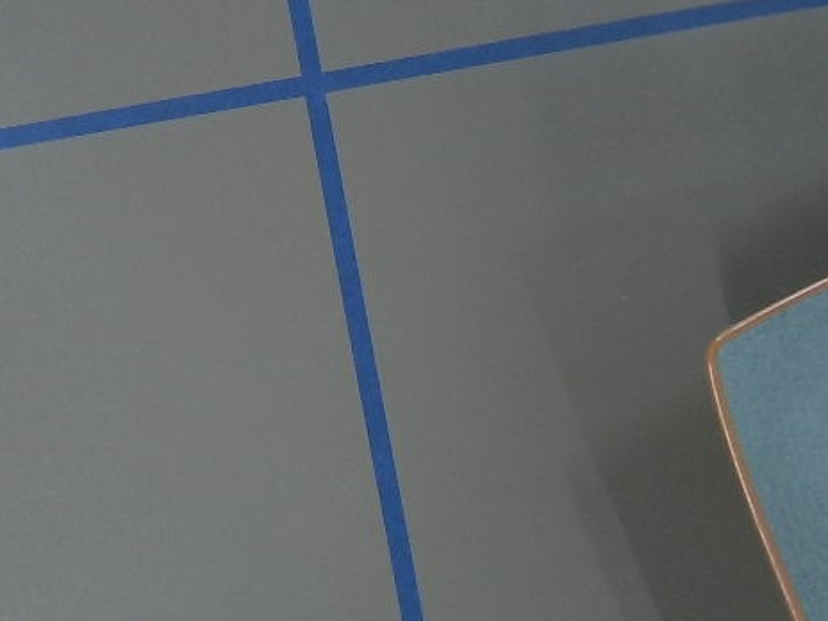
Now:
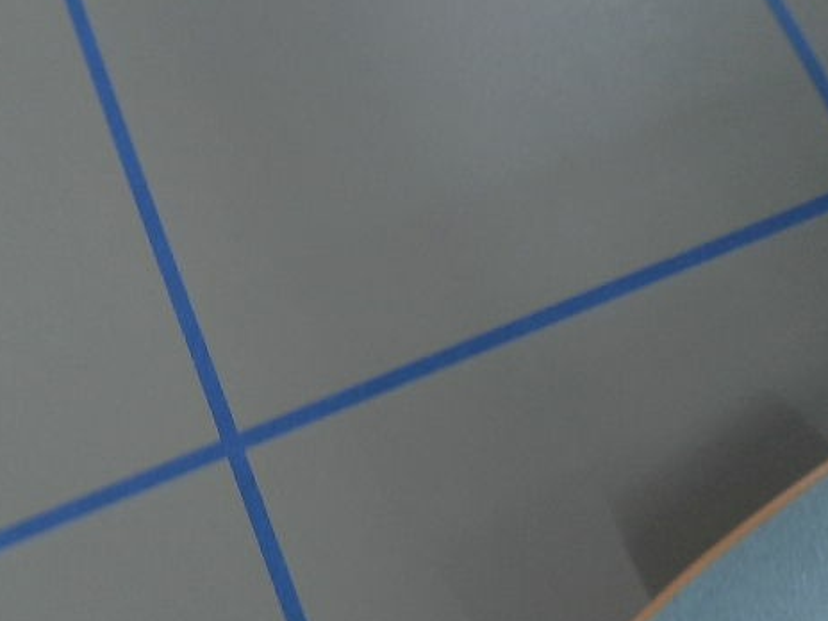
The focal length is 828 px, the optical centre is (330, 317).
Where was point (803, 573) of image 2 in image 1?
out of view
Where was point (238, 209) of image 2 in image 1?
out of view
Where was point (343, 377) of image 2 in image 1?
[450, 35]
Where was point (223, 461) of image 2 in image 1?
[300, 100]
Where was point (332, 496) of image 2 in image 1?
[412, 162]
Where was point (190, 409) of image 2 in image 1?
[272, 34]
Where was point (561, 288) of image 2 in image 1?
out of view
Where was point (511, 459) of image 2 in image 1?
[616, 162]
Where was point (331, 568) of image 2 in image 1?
[396, 236]
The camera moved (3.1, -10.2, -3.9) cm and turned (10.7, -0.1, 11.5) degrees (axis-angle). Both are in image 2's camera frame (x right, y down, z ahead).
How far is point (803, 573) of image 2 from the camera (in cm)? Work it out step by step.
Match in image 1: out of view, so can't triangulate
Depth ≈ 38.5 cm
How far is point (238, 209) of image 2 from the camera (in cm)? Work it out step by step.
Match in image 1: out of view, so can't triangulate
Depth ≈ 48.2 cm
